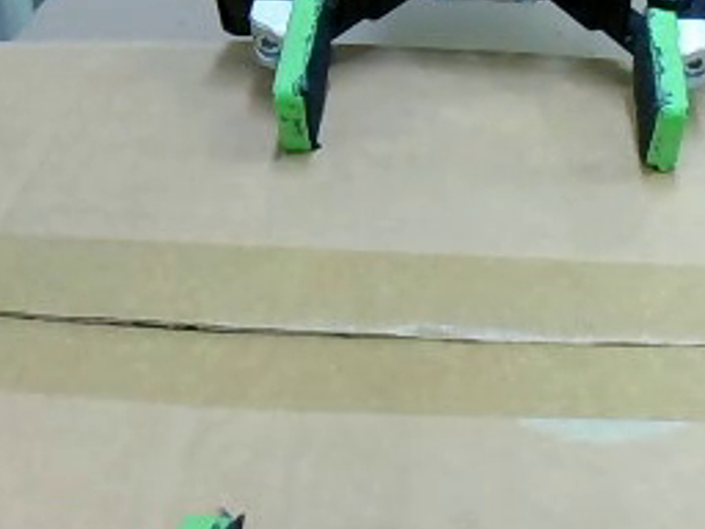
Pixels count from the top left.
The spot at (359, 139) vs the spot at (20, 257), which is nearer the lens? the spot at (20, 257)
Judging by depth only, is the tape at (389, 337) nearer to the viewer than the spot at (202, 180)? yes
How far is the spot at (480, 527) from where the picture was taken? roughly 0.154 m
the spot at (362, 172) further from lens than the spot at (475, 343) yes
